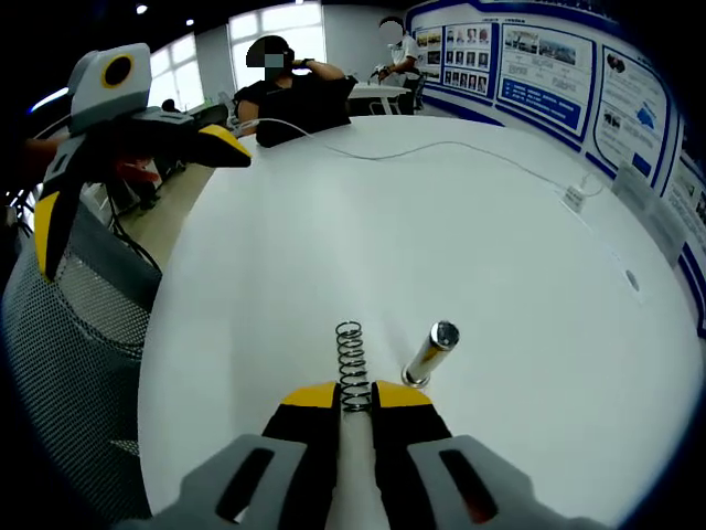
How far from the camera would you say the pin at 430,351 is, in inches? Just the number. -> 3.2
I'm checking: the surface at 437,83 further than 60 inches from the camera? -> yep
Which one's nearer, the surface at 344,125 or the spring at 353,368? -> spring at 353,368
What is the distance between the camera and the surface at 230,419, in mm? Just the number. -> 103
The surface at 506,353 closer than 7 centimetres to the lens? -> nope
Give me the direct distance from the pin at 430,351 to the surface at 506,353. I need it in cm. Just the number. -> 8.8
